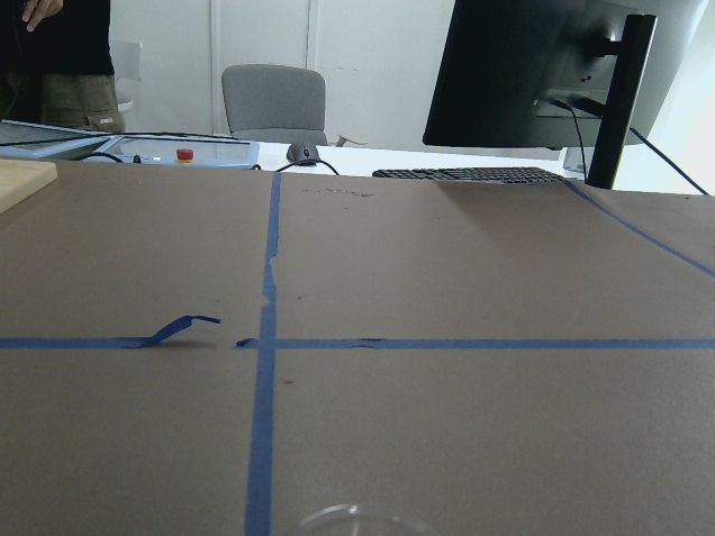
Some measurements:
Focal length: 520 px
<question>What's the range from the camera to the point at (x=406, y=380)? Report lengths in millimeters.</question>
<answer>Around 290 mm.</answer>
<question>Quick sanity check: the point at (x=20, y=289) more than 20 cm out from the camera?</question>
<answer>Yep.</answer>
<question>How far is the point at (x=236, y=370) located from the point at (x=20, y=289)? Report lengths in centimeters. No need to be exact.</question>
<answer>Around 17 cm.</answer>
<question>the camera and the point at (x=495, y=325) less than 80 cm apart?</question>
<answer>Yep.</answer>
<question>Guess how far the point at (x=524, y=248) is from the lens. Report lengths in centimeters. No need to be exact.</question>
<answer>Around 50 cm.</answer>
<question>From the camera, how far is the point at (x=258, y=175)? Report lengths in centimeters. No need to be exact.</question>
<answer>Around 64 cm.</answer>
